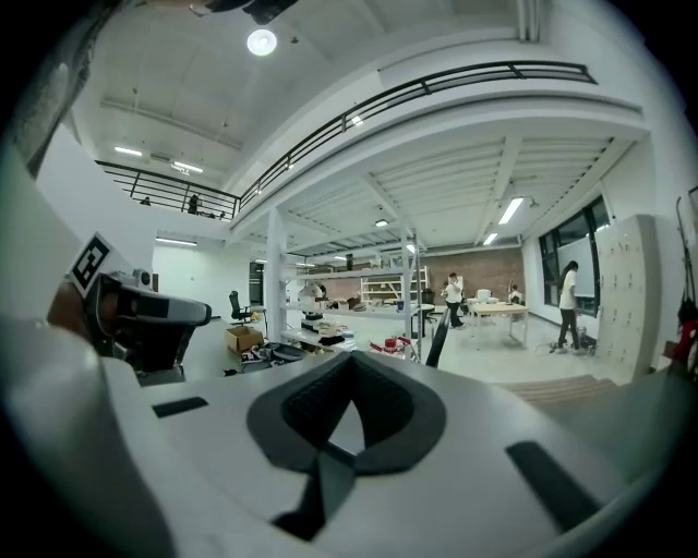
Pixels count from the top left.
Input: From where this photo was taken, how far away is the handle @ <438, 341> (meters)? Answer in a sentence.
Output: The range from the camera to the handle @ <438, 341> is 0.50 meters.
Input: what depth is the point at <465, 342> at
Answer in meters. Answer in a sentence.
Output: Looking through the camera, the point at <465, 342> is about 2.92 meters away.
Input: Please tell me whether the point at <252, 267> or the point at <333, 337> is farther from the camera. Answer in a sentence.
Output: Of the two, the point at <252, 267> and the point at <333, 337>, the farther is the point at <252, 267>.
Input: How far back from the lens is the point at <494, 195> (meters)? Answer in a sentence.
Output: From where the picture was taken, the point at <494, 195> is about 2.18 meters away.
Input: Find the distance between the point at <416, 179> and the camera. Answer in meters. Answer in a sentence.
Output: The point at <416, 179> sits 2.25 meters from the camera.
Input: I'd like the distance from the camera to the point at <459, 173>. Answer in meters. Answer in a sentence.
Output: The distance from the camera to the point at <459, 173> is 1.97 meters.
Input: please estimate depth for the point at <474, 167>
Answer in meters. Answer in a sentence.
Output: In this image, the depth of the point at <474, 167> is roughly 1.76 meters.
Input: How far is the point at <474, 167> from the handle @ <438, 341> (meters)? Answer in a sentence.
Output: The 3D distance between the point at <474, 167> and the handle @ <438, 341> comes to 2.62 meters.
